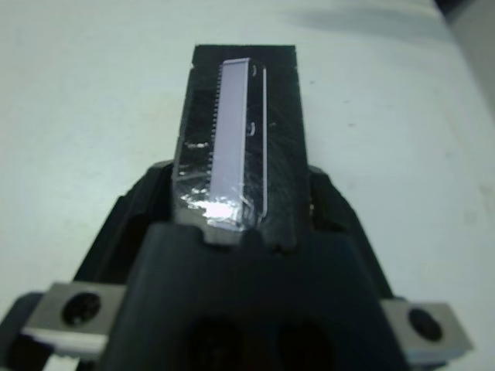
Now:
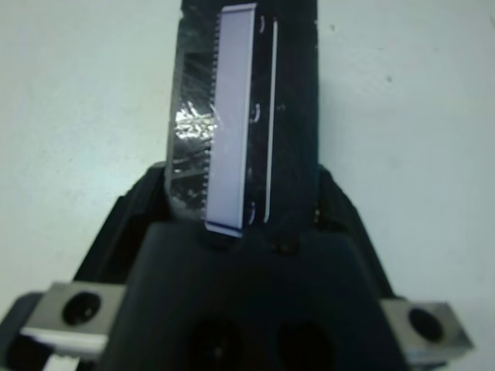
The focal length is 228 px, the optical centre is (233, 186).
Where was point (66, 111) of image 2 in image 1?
[98, 120]
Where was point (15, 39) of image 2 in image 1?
[65, 59]
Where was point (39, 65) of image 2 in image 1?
[82, 83]
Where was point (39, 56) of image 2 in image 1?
[83, 76]
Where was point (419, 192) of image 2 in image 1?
[364, 215]
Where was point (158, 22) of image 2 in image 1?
[182, 70]
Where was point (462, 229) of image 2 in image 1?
[397, 246]
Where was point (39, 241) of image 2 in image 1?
[54, 216]
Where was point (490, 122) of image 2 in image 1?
[423, 171]
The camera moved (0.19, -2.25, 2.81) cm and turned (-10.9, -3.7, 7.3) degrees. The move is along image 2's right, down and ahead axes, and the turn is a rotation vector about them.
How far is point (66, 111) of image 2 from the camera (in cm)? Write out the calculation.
Match in image 1: (98, 120)
Lens distortion: small
Corrected for the turn = (98, 120) rotated by (10.9, 3.7, -7.3) degrees = (99, 91)
Shift in x = 99 - 66 = 33 px
Pixels from centre = 99 - 233 = -134 px
Depth = (focal length × move right - pixels from centre × move ahead) / shift = (228 × 0.19 - (-134) × 2.81) / 33 = (43.32 - (-376.54)) / 33 = 419.86 / 33 = 12.7 cm
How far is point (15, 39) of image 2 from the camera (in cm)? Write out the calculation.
Match in image 1: (65, 59)
Lens distortion: too large to triangulate
Depth ≈ 13.9 cm
